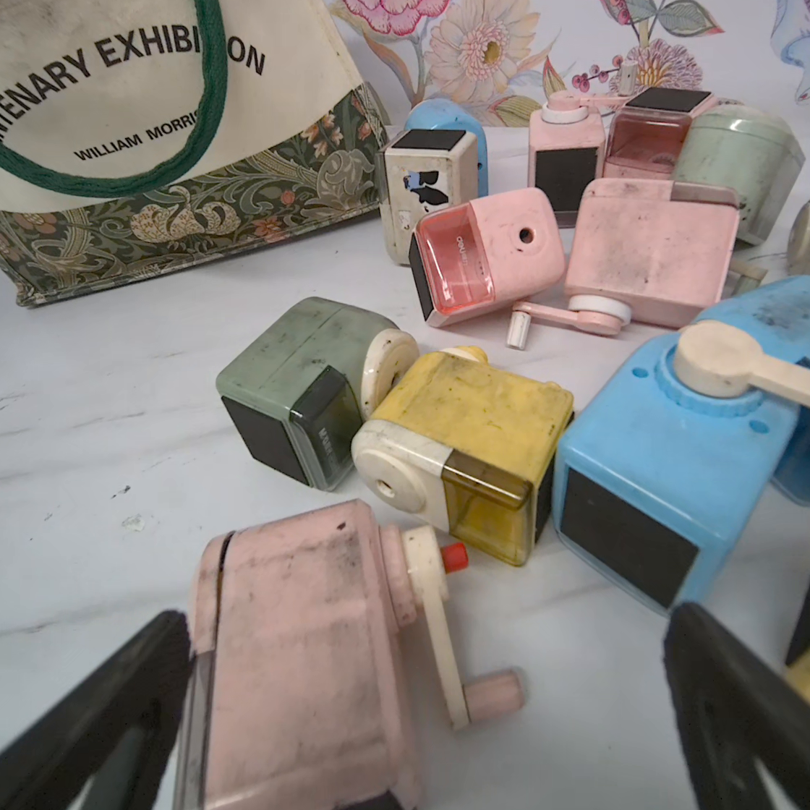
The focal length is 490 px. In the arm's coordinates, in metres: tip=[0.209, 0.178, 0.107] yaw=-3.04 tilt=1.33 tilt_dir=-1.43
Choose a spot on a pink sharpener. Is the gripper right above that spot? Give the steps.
Pink sharpener: at (314, 654)
Going straight down, the gripper lands at: (464, 776)
Error right in the picture ~ -0.037 m
Error up in the picture ~ 0.016 m
Picture right, in the arm's axes = (cos(yaw), sin(yaw)) = (cos(-3.04), sin(-3.04)) = (-0.995, -0.101)
Picture up, in the arm's axes = (-sin(yaw), cos(yaw)) = (0.101, -0.995)
Move = error right * picture right + error up * picture up = -0.037 * (-0.995, -0.101) + 0.016 * (0.101, -0.995) = (0.038, -0.012) m
Goal = tip + move = (0.209, 0.178) + (0.038, -0.012) = (0.247, 0.166) m
Distance to move = sqrt(0.038**2 + (-0.012)**2) = 0.040 m
Lined up (within 0.02 m)? 0.040 >= 0.02, so no
